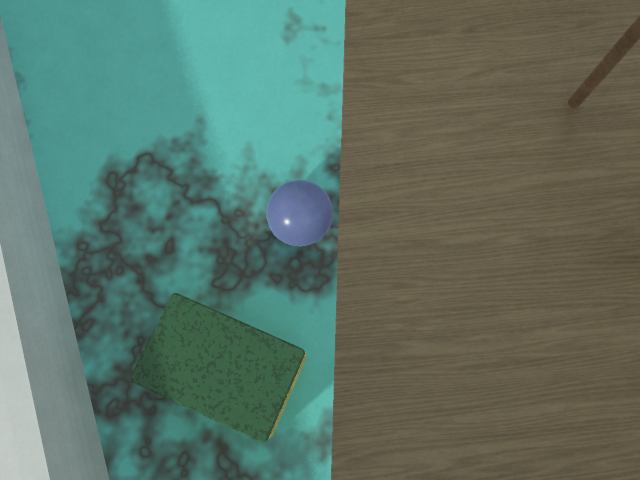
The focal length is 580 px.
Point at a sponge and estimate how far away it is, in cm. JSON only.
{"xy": [219, 367], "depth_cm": 33.2}
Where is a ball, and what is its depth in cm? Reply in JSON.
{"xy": [299, 213], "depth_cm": 35.2}
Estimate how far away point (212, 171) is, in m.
0.404
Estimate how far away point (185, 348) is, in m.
0.335
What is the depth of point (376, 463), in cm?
112.1
